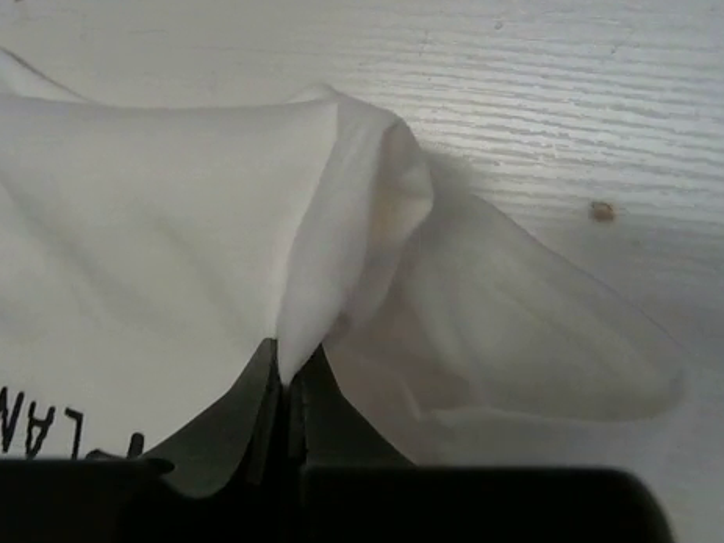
Estimate the camera's range to the spot at pixel (632, 341). I need it in mm.
=> 157 millimeters from the camera.
Determine whether the spot at pixel (119, 57) is positioned at a distance of less than 500 millimeters from the camera.
=> Yes
What is the Euclidean distance between the spot at pixel (632, 341) and the spot at pixel (655, 83), in mm?
=> It comes to 63 millimeters.
The spot at pixel (473, 363) is how far from the camera, in mm?
=> Roughly 168 millimeters.
